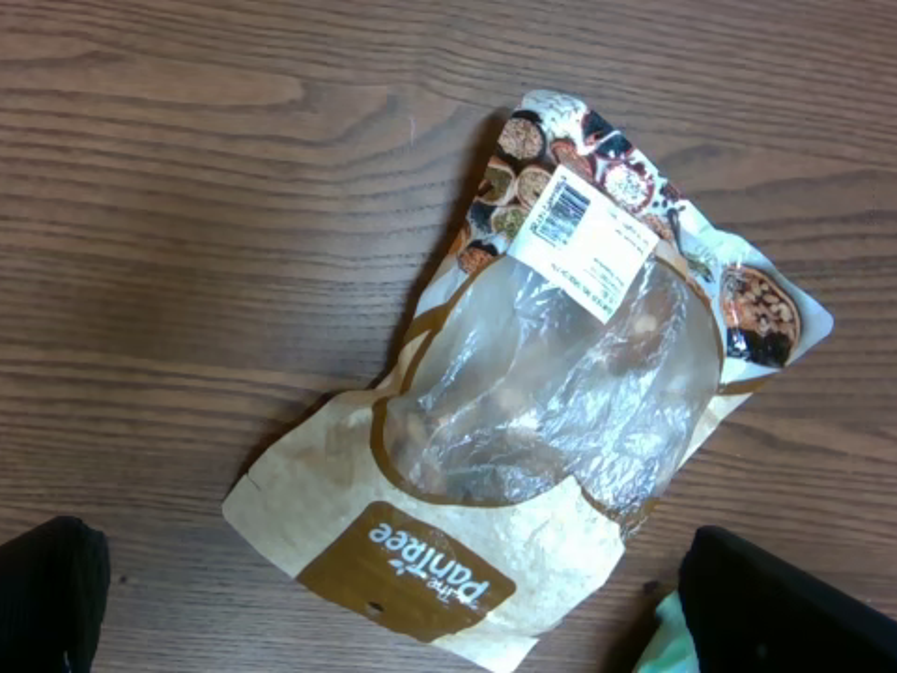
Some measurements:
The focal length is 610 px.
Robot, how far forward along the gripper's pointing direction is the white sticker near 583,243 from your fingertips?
5.5 inches
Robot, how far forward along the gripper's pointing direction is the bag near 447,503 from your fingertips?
4.0 inches
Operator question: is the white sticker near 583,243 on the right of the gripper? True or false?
true
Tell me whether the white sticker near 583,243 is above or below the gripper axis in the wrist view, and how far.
up by 0.3 inches
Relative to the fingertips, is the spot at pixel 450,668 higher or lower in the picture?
lower
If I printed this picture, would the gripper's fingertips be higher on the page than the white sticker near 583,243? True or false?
false
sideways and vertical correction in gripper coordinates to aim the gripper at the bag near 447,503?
right by 0.8 inches, down by 3.1 inches
